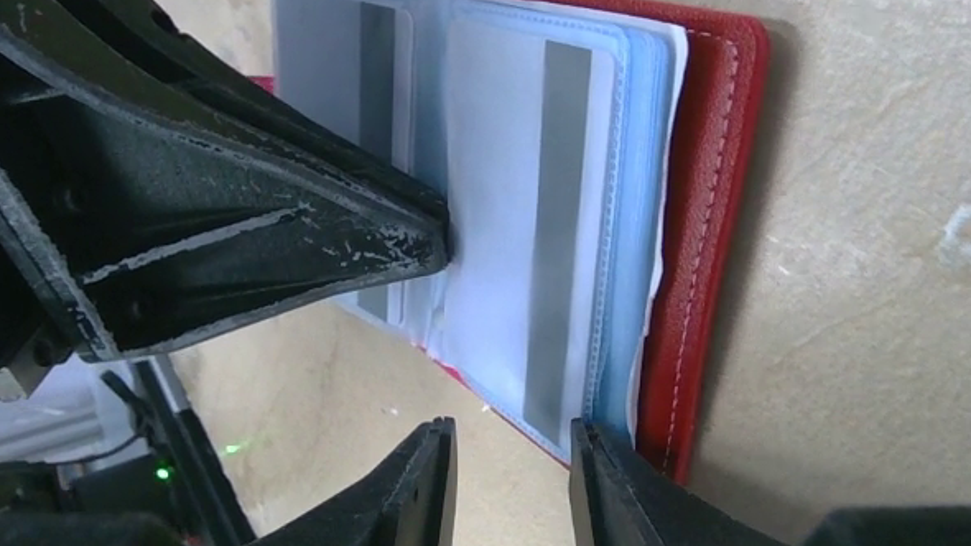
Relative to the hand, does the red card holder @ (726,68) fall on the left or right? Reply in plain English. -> In this image, the red card holder @ (726,68) sits on the gripper's right.
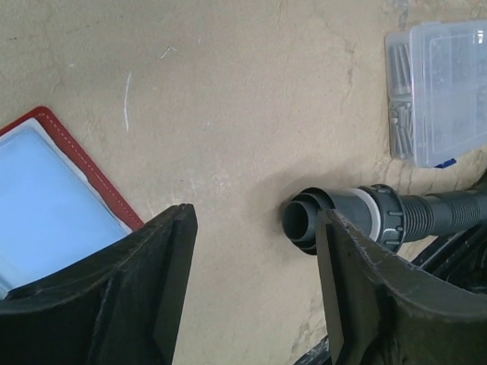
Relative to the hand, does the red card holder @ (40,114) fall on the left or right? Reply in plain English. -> In this image, the red card holder @ (40,114) sits on the gripper's left.
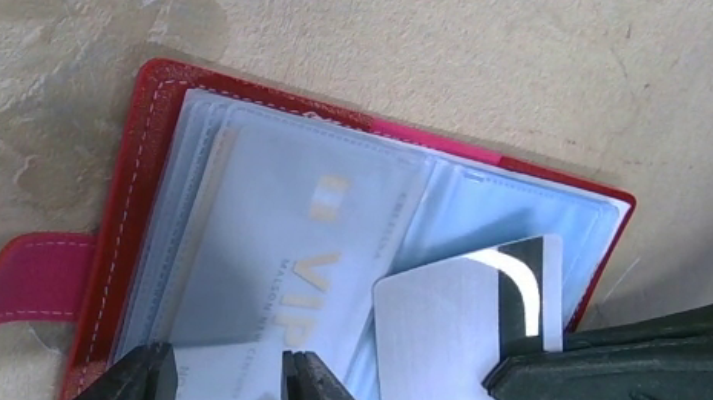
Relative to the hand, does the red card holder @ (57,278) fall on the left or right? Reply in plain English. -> In this image, the red card holder @ (57,278) sits on the gripper's left.
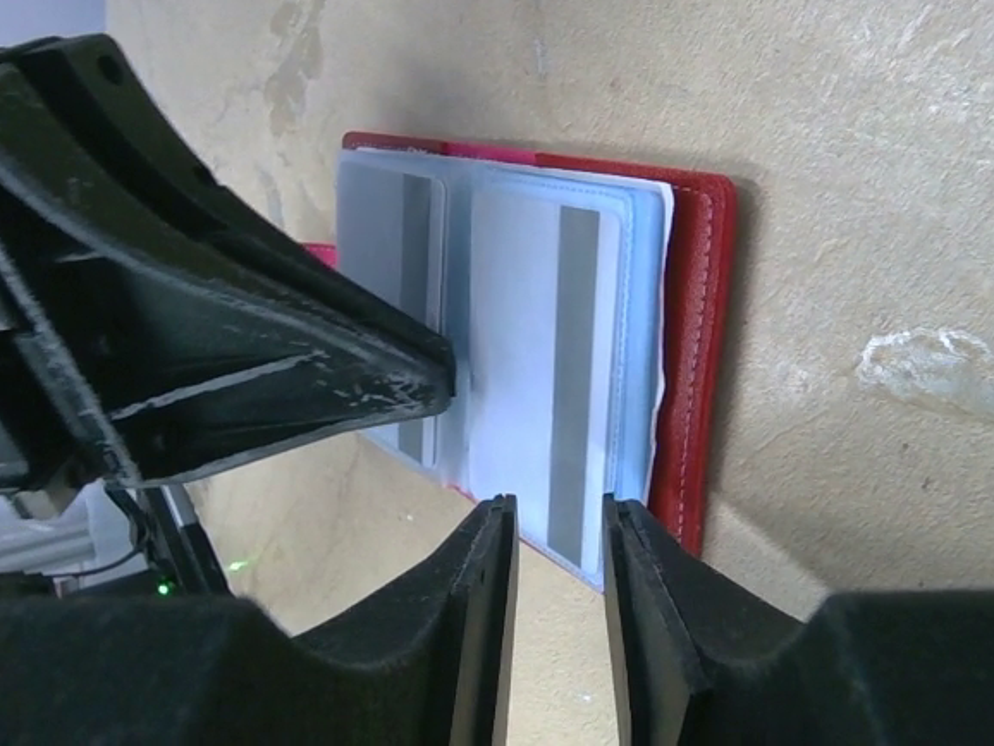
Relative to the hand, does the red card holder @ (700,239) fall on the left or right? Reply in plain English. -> In this image, the red card holder @ (700,239) sits on the gripper's right.
